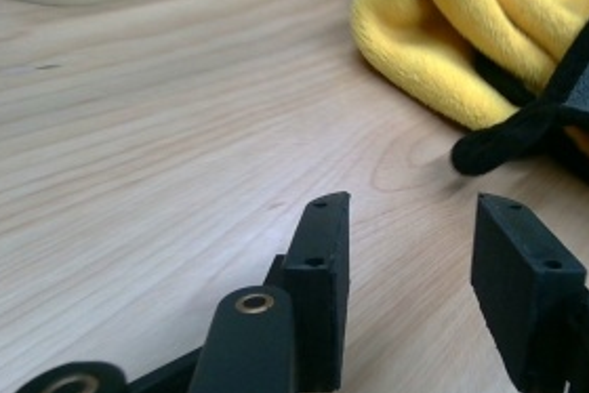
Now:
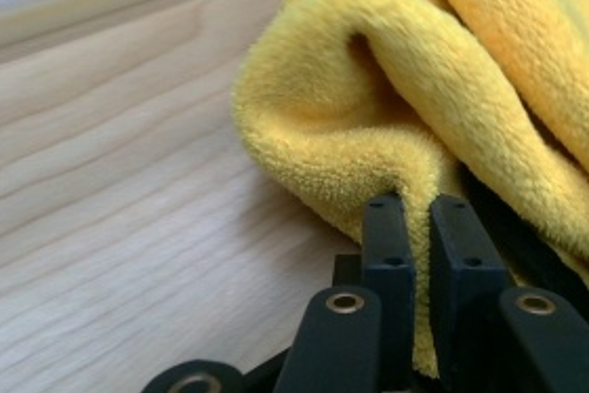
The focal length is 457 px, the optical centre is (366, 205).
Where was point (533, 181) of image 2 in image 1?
[506, 39]
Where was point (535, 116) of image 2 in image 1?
[506, 12]
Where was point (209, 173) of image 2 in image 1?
[321, 53]
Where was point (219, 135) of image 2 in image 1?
[323, 38]
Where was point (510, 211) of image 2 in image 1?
[496, 64]
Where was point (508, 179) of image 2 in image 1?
[492, 39]
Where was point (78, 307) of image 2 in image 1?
[268, 100]
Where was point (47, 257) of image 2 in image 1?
[246, 78]
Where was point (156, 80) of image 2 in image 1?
[282, 9]
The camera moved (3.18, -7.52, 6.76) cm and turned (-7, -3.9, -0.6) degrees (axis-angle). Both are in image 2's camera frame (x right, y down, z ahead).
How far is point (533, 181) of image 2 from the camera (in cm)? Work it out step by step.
In image 1: (506, 39)
Lens distortion: small
Without the rotation = (506, 39) rotated by (7, 3.9, 0.6) degrees = (552, -31)
Disparity in y = -31 - 181 = -212 px
Pixels from centre = -31 - 205 = -236 px
Depth = (focal length × move down - pixels from centre × move ahead) / disparity = (457 × (-7.52) - (-236) × 6.76) / (-212) = (-3436.64 - (-1595.36)) / (-212) = -1841.28 / (-212) = 8.7 cm
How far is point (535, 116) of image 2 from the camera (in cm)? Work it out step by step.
In image 1: (506, 12)
Lens distortion: small
Without the rotation = (506, 12) rotated by (7, 3.9, 0.6) degrees = (554, -62)
Disparity in y = -62 - 116 = -178 px
Pixels from centre = -62 - 205 = -267 px
Depth = (focal length × move down - pixels from centre × move ahead) / disparity = (457 × (-7.52) - (-267) × 6.76) / (-178) = (-3436.64 - (-1804.92)) / (-178) = -1631.72 / (-178) = 9.2 cm
